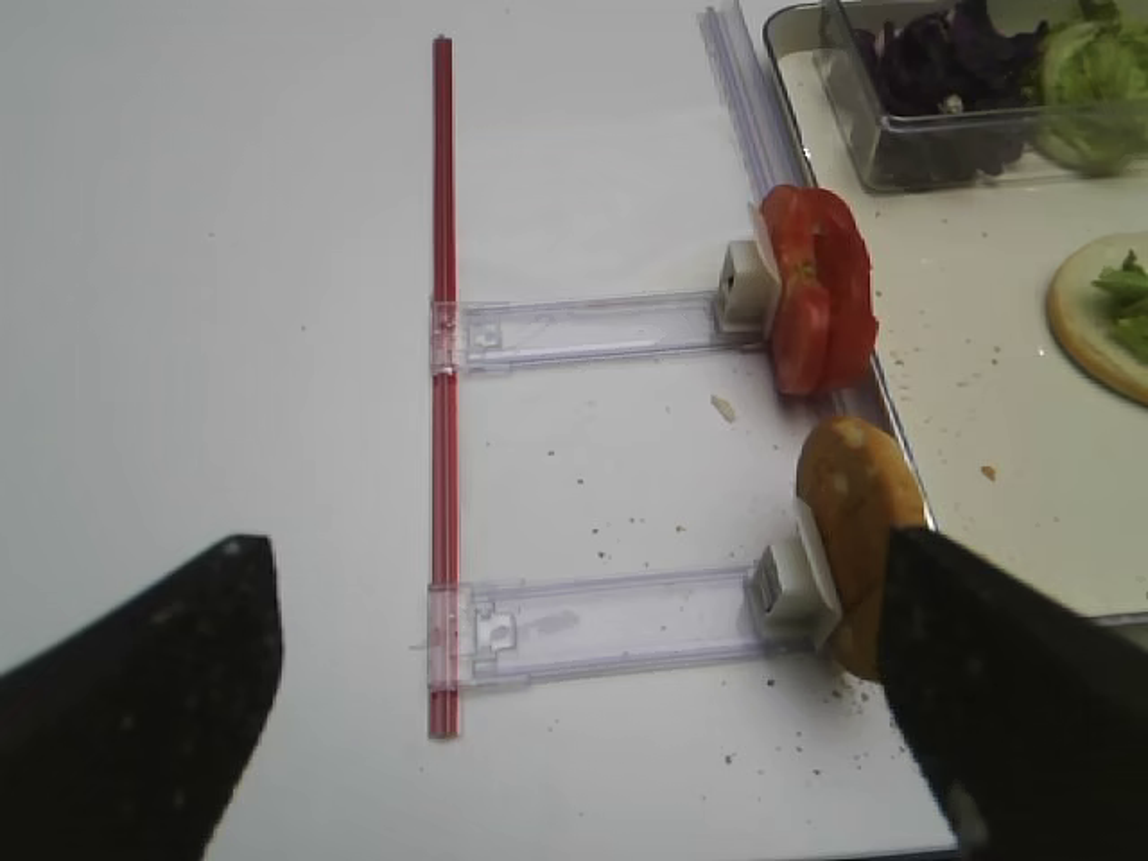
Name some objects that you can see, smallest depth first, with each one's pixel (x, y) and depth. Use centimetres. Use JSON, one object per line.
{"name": "clear plastic strip", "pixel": [479, 635], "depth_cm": 33.1}
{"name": "red tomato slice", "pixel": [799, 343], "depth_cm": 35.3}
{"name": "white tray", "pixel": [1025, 460], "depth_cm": 36.6}
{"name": "round bread slice", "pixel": [1078, 320], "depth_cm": 38.9}
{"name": "clear plastic strip", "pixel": [465, 336], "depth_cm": 41.0}
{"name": "clear plastic container", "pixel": [888, 151], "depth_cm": 44.0}
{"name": "green lettuce", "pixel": [1098, 58], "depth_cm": 44.2}
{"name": "purple lettuce", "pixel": [955, 61], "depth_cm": 46.0}
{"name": "clear plastic strip", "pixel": [757, 113], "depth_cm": 48.9}

